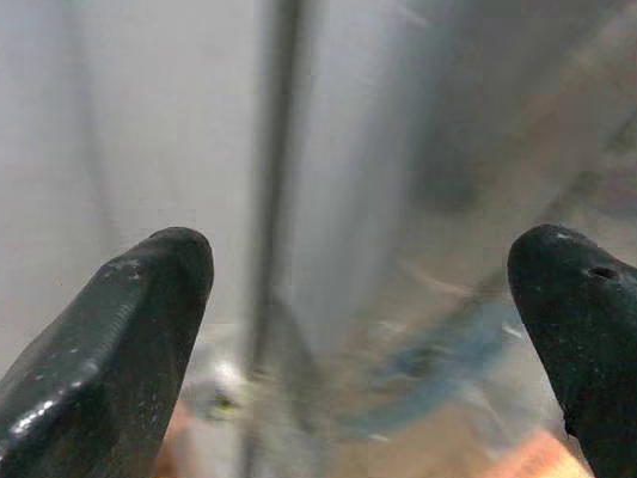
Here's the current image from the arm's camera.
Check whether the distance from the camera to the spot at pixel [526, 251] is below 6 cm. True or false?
false
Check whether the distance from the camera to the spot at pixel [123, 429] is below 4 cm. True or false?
false
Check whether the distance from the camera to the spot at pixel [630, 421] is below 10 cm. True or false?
true
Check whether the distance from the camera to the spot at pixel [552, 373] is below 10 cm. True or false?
true
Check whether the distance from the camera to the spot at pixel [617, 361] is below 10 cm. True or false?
true
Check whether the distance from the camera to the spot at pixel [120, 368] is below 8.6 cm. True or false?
true
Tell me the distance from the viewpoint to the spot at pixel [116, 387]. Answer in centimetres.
around 6.2 cm
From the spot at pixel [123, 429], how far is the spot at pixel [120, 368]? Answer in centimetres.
around 0.9 cm
